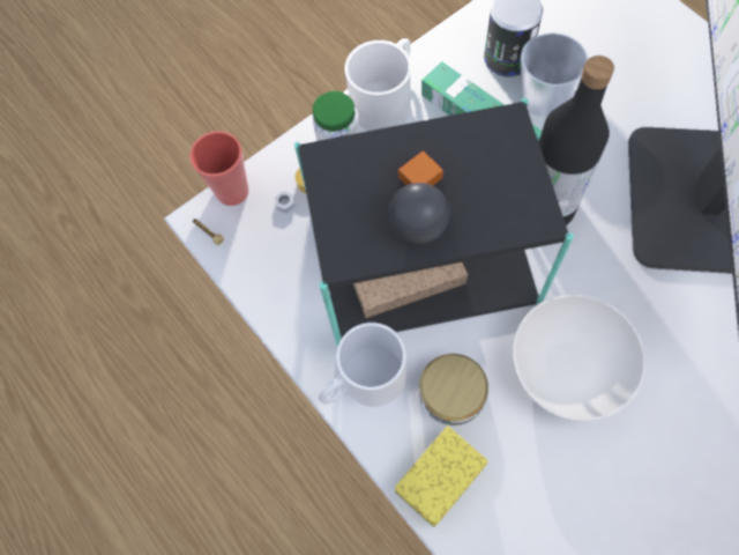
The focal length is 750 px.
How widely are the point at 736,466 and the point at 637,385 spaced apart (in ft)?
0.510

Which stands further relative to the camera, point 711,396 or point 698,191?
point 698,191

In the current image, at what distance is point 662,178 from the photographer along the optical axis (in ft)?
3.409

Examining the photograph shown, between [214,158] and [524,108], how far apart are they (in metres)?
0.431

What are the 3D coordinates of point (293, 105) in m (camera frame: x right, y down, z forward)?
(-0.213, -0.483, 2.109)

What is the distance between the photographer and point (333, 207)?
0.824 metres

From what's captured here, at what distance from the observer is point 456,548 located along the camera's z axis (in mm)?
876

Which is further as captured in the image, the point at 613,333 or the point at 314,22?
the point at 314,22

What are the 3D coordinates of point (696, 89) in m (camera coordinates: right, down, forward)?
(0.483, -0.277, 1.104)

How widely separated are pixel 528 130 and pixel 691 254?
0.316 m

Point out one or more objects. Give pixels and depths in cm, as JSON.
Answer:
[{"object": "sponge", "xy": [440, 476], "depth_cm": 87.3}, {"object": "cup", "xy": [218, 160], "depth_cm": 104.1}, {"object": "mug", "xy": [368, 367], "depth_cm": 96.1}, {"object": "bowl", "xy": [579, 357], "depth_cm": 95.3}]

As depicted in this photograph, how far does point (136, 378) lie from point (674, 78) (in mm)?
1357

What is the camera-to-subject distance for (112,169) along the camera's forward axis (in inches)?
80.98

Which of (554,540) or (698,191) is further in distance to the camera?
(698,191)

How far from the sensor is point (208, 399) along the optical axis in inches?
70.70

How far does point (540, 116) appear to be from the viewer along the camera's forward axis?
109.8cm

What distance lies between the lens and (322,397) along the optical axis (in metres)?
0.887

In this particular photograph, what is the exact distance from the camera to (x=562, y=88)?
3.337ft
